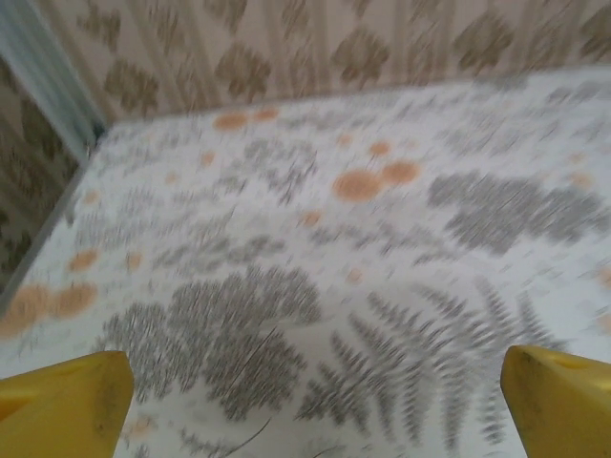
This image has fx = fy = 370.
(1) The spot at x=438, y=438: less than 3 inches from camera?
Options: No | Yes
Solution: No
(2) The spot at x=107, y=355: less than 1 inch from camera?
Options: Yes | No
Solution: No
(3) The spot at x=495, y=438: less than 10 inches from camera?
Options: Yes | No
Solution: Yes
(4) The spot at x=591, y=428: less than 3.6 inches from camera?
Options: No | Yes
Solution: Yes
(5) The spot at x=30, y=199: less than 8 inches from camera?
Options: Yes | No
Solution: No
